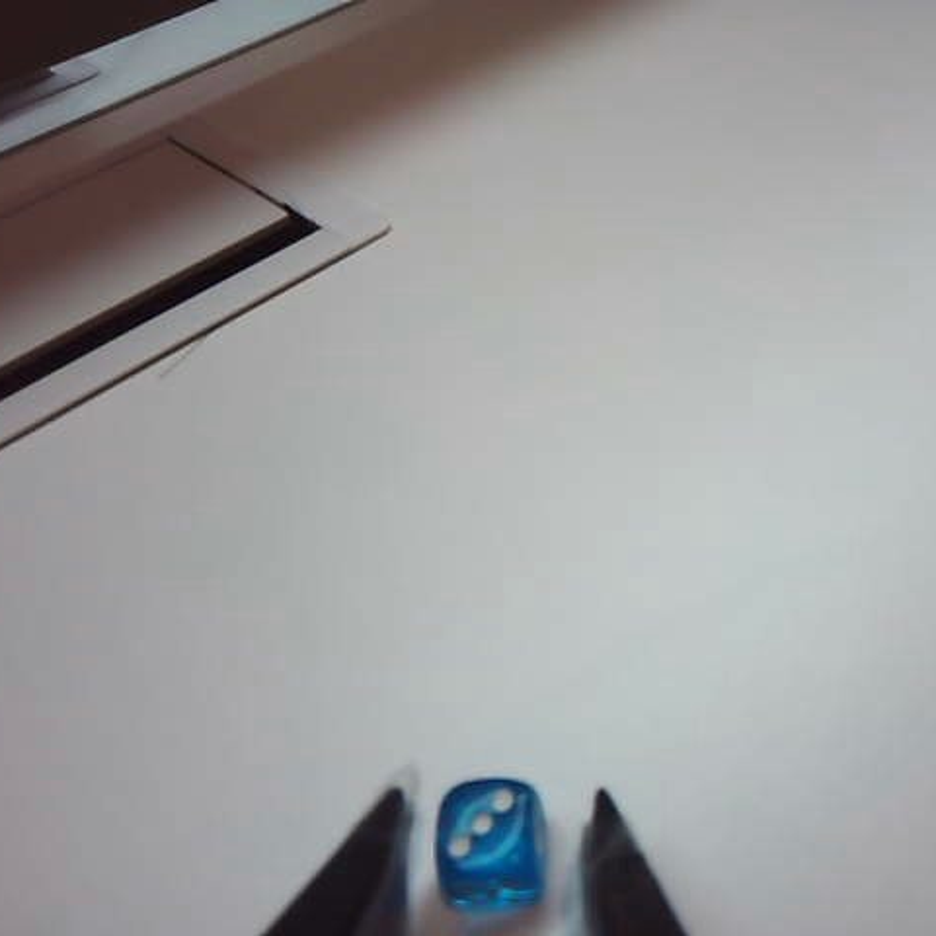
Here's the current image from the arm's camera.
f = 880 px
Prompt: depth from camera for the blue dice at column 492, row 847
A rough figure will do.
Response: 98mm.

